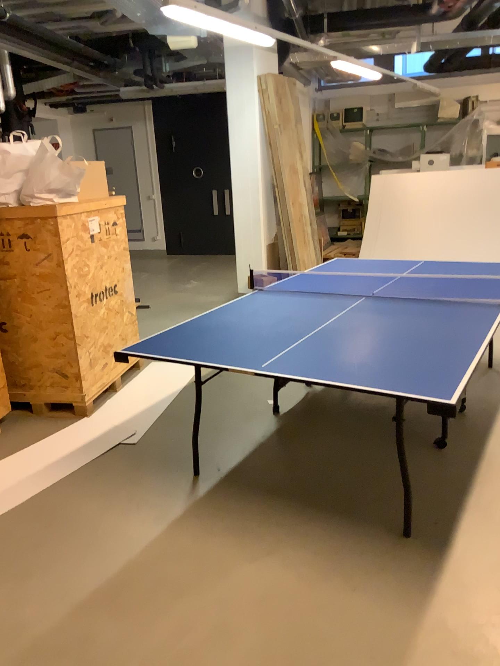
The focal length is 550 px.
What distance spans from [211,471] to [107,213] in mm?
1983

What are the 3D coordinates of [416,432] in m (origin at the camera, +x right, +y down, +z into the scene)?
(0.97, 0.61, 3.19)

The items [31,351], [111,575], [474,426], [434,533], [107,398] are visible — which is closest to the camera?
[111,575]

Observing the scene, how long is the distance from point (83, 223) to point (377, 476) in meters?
2.39

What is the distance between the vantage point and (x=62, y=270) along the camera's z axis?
11.1 feet

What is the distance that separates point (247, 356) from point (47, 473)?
4.63 ft

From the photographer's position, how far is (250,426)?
135 inches

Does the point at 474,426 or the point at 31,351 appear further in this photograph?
the point at 31,351

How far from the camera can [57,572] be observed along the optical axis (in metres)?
2.22

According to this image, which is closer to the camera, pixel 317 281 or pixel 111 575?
pixel 111 575

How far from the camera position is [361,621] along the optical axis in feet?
6.26

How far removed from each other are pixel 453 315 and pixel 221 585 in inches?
66.2

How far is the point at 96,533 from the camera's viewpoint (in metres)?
2.45

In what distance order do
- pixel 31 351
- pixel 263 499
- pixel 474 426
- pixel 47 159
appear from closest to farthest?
pixel 263 499, pixel 474 426, pixel 47 159, pixel 31 351

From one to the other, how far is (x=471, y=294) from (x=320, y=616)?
192 cm

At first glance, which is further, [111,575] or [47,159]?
[47,159]

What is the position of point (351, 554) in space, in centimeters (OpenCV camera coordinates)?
(42, 93, 224)

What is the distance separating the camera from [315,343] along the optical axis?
97.4 inches

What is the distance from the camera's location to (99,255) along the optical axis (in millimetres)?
3832

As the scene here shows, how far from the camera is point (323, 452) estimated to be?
9.98 feet

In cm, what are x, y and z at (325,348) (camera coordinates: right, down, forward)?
(33, 10, 240)

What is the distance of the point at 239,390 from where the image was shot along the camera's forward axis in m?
3.98

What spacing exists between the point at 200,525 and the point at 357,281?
1814 millimetres
